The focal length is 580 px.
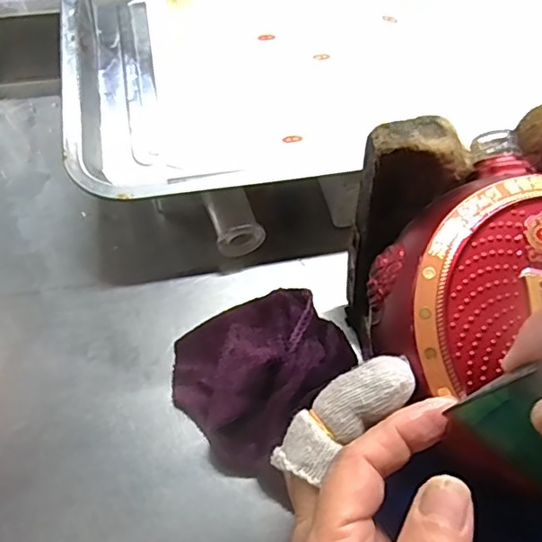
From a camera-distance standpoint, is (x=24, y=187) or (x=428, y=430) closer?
(x=428, y=430)

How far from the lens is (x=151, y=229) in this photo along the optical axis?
0.403 metres

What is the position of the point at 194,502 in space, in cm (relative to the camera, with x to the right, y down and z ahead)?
(-4.1, 12.4, 31.1)

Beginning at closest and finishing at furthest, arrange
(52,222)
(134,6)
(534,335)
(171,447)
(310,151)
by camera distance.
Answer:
(534,335), (171,447), (310,151), (52,222), (134,6)

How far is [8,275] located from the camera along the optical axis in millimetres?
376

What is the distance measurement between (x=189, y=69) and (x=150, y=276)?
6.12 inches

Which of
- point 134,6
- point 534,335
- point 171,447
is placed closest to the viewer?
point 534,335

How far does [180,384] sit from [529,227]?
8.13 inches

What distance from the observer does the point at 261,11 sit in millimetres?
450

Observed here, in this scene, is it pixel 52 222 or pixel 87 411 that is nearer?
pixel 87 411

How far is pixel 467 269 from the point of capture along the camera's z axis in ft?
0.777

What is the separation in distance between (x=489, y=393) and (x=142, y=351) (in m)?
0.213

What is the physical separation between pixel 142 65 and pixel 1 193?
13.6 centimetres

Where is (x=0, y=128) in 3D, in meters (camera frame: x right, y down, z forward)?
(-0.212, -0.112, 0.446)

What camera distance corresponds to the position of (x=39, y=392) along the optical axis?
0.339 meters

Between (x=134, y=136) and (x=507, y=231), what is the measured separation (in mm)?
239

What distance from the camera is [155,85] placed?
0.403 m

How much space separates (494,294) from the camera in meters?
0.237

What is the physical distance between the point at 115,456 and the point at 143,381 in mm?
44

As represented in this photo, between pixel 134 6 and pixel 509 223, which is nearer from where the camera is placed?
pixel 509 223

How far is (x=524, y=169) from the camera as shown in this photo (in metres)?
0.264

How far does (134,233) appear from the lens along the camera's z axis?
39.9cm

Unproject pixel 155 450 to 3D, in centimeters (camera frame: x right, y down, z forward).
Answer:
(-6.4, 10.0, 32.3)
